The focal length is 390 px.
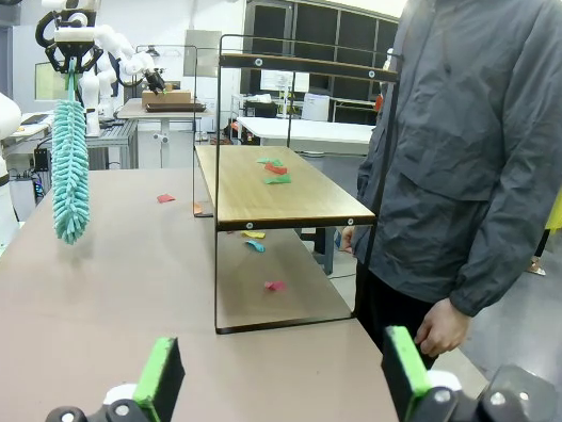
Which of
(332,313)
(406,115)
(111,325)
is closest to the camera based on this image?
(111,325)

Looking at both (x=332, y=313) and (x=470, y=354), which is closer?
(x=332, y=313)

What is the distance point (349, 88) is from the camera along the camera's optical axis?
7453mm

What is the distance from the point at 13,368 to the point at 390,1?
791.4cm

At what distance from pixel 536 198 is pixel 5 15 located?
661.4cm

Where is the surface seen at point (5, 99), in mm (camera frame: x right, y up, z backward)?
(-740, 315, -823)

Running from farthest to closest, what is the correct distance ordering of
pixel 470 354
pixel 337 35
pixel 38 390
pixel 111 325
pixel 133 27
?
pixel 337 35 → pixel 133 27 → pixel 470 354 → pixel 111 325 → pixel 38 390

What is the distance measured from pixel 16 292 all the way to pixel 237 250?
0.404 m

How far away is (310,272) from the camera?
2.171 ft

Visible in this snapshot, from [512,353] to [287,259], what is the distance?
65.78 inches

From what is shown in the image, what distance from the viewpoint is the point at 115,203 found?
0.880 meters

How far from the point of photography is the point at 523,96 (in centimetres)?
43.8

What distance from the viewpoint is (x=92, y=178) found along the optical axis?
1048mm

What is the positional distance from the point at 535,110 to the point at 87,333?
66.9 cm

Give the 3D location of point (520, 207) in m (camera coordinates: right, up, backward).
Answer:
(0.320, 0.009, -0.443)

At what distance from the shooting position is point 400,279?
64.1cm

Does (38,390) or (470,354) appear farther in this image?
(470,354)

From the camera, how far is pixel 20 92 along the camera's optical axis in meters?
5.143

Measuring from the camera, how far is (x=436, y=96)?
551mm

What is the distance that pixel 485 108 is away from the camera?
488mm

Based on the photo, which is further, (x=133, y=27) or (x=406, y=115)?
(x=133, y=27)

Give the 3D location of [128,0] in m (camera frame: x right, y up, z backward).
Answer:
(-2.492, 3.554, -5.395)

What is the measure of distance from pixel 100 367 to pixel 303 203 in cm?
33.1
